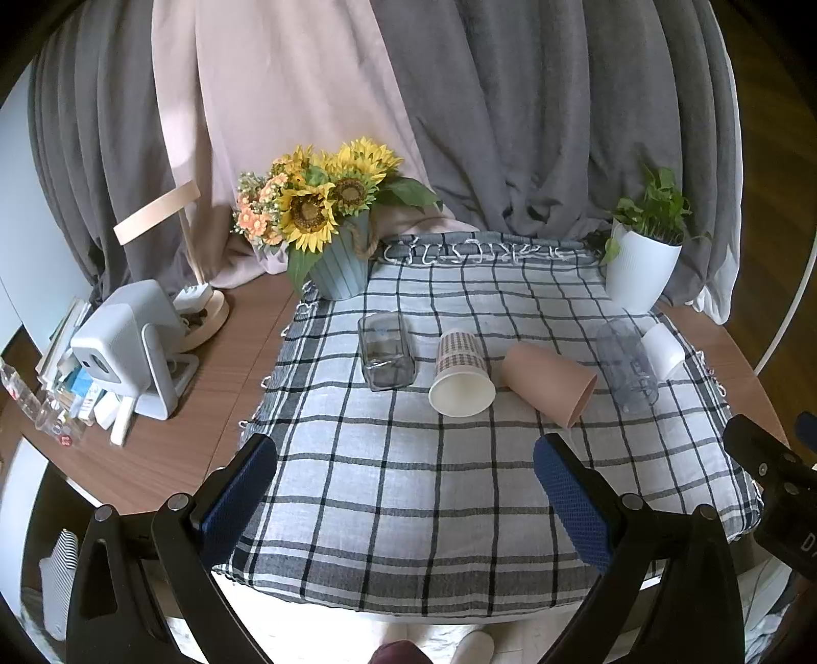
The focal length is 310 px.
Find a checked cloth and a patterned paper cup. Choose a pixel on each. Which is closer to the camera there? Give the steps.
Checked cloth: pixel (392, 505), depth ≈ 29.1 cm
Patterned paper cup: pixel (463, 390), depth ≈ 34.3 cm
Depths: 29.1 < 34.3
Closer: checked cloth
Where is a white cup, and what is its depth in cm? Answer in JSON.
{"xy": [665, 353], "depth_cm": 32.8}
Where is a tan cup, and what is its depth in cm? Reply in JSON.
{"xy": [557, 386], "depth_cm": 30.7}
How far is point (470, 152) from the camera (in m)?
0.476
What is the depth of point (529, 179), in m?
0.511
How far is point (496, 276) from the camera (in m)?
0.578
